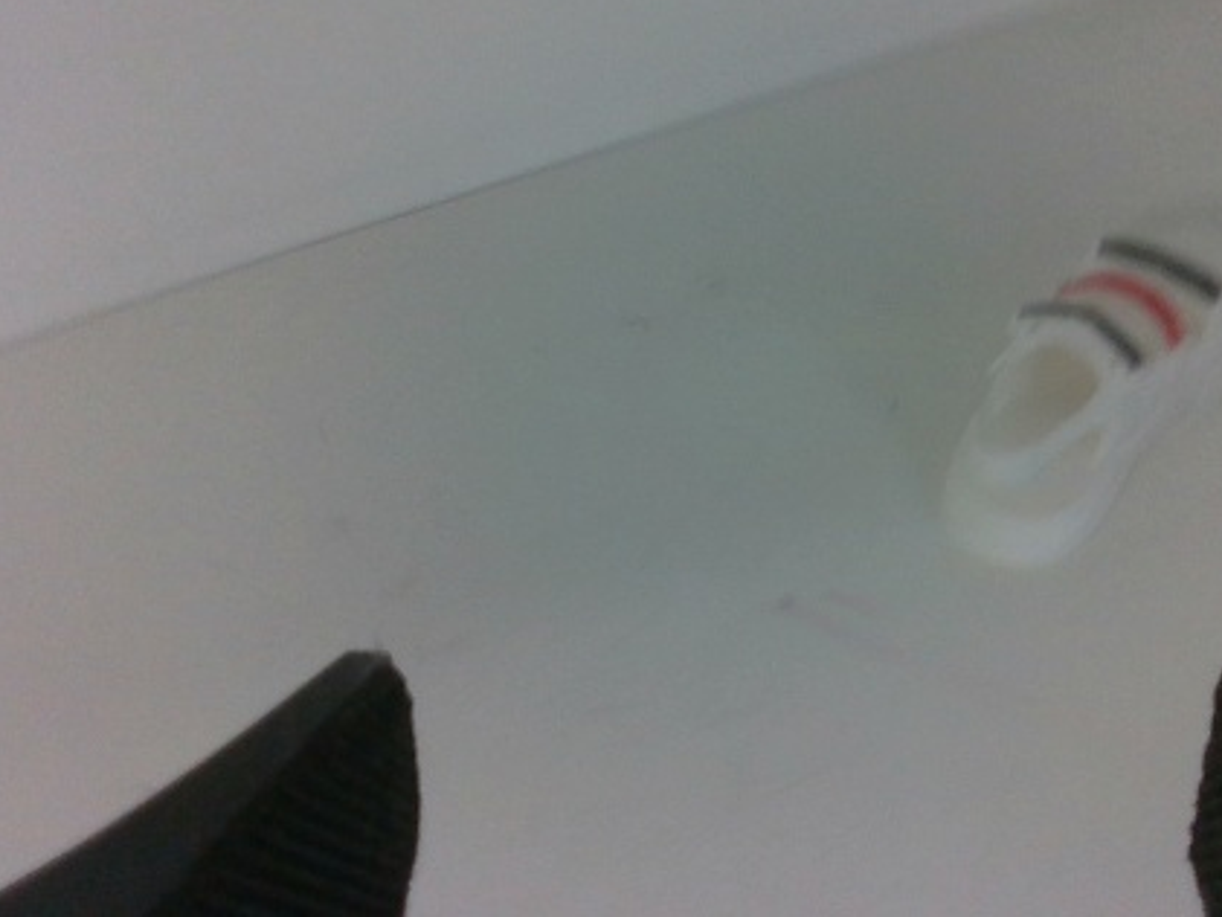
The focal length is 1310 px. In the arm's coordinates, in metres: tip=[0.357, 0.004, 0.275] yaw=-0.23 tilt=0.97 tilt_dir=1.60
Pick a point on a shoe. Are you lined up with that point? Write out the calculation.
Shoe: pixel (1127, 349)
Spot straight below the gripper: below the image
Offset right in the image ≈ 0.029 m
Offset up in the image ≈ 0.194 m
Image right, in the arm's axes = (cos(yaw), sin(yaw)) = (cos(-0.23), sin(-0.23)) = (0.974, -0.228)
Image up, in the arm's axes = (-sin(yaw), cos(yaw)) = (0.228, 0.974)
Move = offset right × image right + offset up × image up = 0.029 × (0.974, -0.228) + 0.194 × (0.228, 0.974) = (0.072, 0.182) m
New position = tip + move = (0.357, 0.004) + (0.072, 0.182) = (0.429, 0.186) m
Distance to move = √(0.072² + 0.182²) = 0.196 m
Lined up (within 0.02 m)? 0.196 ≥ 0.02, so no
